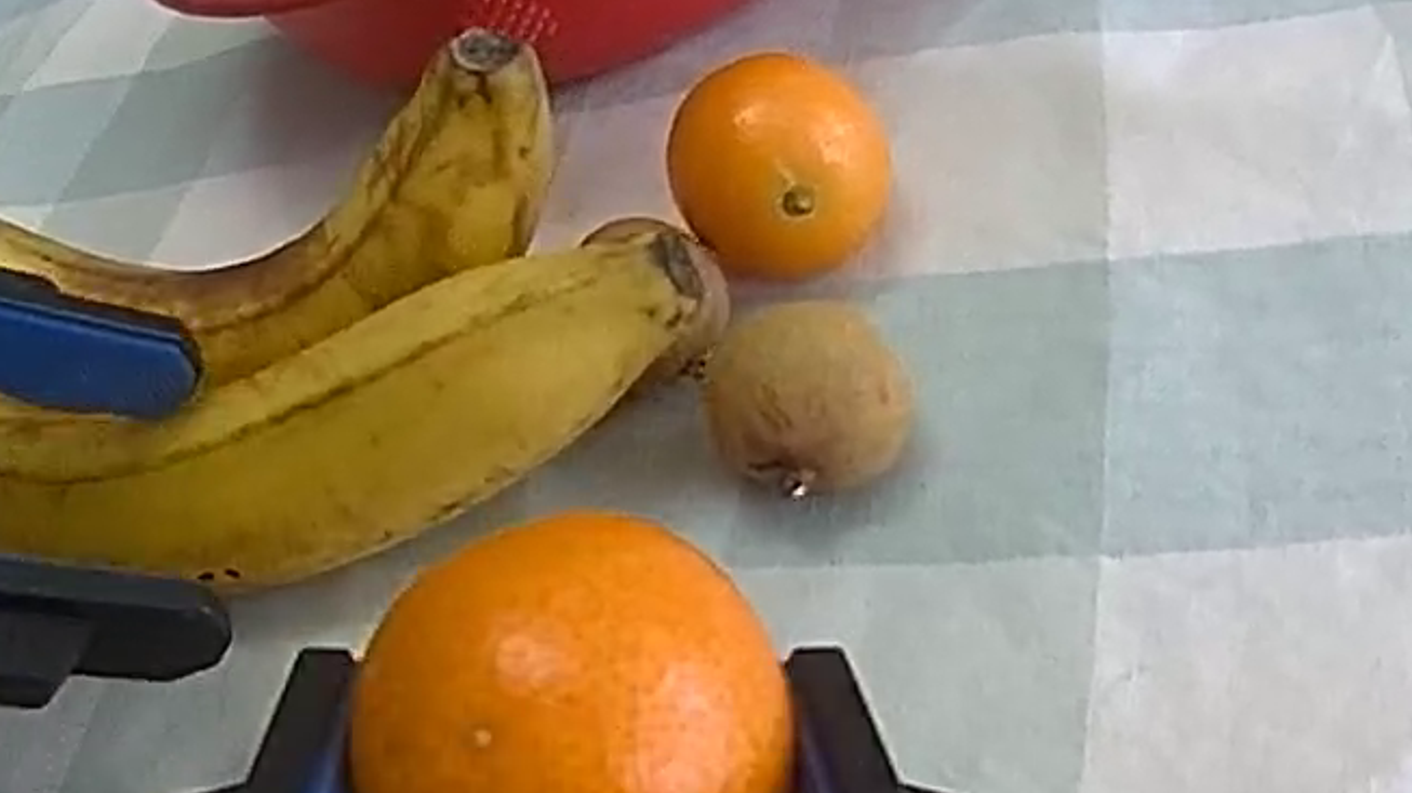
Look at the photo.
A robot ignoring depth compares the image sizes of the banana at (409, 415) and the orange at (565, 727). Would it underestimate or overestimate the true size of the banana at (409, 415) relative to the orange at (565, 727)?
underestimate
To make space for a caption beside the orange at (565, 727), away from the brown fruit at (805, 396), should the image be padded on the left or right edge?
left
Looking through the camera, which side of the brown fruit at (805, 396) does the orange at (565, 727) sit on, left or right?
left
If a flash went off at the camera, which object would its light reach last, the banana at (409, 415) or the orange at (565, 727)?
the banana
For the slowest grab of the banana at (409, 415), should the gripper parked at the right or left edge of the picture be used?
right
